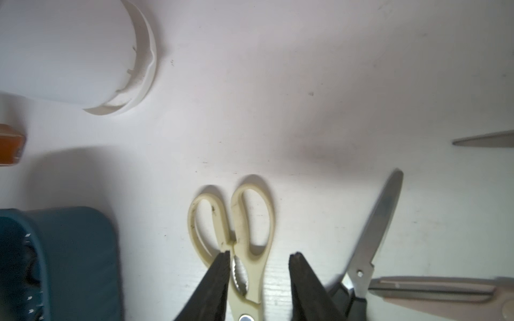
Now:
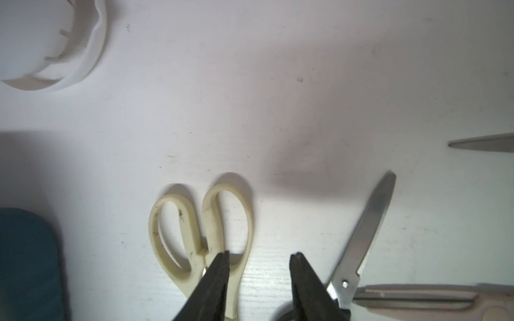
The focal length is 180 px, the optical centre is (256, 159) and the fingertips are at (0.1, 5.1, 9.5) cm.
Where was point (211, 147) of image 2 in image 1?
[237, 153]
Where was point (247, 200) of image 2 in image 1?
[269, 198]
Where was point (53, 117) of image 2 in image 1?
[116, 134]
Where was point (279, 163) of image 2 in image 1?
[295, 165]
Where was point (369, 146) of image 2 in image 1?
[375, 148]
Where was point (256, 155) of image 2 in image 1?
[275, 158]
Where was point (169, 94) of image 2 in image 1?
[203, 112]
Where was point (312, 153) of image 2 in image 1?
[324, 155]
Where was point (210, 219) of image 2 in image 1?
[238, 213]
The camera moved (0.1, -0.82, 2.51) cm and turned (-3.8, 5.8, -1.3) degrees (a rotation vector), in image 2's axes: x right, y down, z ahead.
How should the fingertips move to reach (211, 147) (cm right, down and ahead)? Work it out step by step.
Match in image 1: (237, 153)
Lens distortion: small
With the camera's turn undone = (237, 153) rotated by (3.8, -5.8, 1.3) degrees = (218, 140)
Disparity in x = 218 - 211 = 7 px, too small to triangulate
Estimated depth ≈ 14.4 cm
Right of the camera = (x - centre x) × depth / focal length = (211 - 256) × 14.4 / 180 = -3.6 cm
Down from the camera = (y - centre y) × depth / focal length = (147 - 159) × 14.4 / 180 = -1.0 cm
Offset = (right, down, depth) - fingertips = (-3.6, -1.0, 14.4) - (0.1, 5.1, 9.5) = (-3.7, -6.1, 4.9) cm
Between the fingers? no
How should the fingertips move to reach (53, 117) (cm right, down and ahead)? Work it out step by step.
Match in image 1: (116, 134)
Lens distortion: small
With the camera's turn undone = (116, 134) rotated by (3.8, -5.8, 1.3) degrees = (83, 115)
Disparity in x = 83 - 53 = 30 px
Pixels from centre = 83 - 256 = -173 px
Depth = (focal length × move right - pixels from centre × move ahead) / disparity = (180 × 0.1 - (-173) × 2.51) / 30 = (18 - (-434.23)) / 30 = 452.23 / 30 = 15.1 cm
Right of the camera ≈ -17.1 cm
Down from the camera ≈ -3.3 cm
Offset = (right, down, depth) - fingertips = (-17.1, -3.3, 15.1) - (0.1, 5.1, 9.5) = (-17.2, -8.4, 5.6) cm
Between the fingers? no
